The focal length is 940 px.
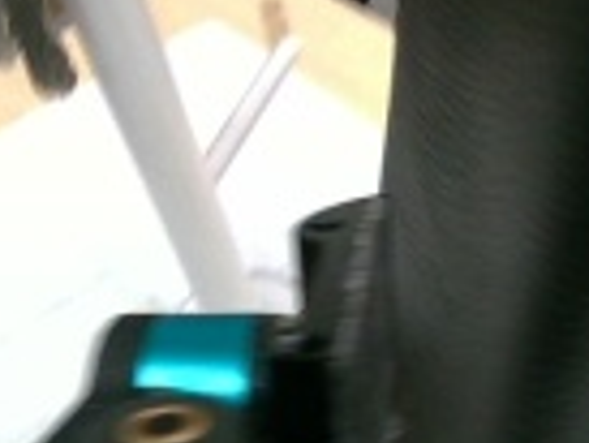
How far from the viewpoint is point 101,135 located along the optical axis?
476 mm

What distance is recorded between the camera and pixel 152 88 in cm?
26.5

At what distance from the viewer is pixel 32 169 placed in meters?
0.466

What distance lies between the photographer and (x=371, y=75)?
483 mm

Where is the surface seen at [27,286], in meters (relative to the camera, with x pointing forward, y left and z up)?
(0.407, 0.106, -0.028)

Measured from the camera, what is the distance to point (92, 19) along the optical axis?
24.9 cm

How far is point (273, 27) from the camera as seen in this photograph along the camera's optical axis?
1.791 feet

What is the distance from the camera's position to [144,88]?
264 mm

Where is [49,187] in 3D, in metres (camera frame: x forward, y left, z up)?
(0.453, 0.108, 0.014)

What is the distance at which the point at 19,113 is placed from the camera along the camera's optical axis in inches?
20.51
